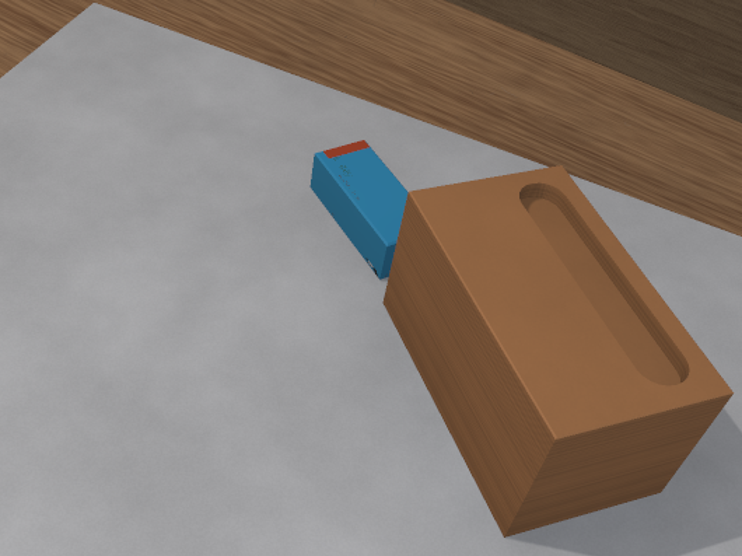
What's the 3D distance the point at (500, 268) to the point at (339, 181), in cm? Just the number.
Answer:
10.3
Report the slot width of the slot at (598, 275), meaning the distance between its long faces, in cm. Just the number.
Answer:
1.8
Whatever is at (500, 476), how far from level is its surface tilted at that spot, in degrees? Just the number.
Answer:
90
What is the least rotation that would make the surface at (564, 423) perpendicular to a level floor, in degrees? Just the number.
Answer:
90
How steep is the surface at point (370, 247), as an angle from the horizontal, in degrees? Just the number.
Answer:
90
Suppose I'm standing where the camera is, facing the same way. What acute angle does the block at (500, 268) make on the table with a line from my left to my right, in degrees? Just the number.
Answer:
68
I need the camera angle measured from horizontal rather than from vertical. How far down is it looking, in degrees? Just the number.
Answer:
46
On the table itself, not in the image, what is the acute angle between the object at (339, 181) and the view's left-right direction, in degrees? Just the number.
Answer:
60
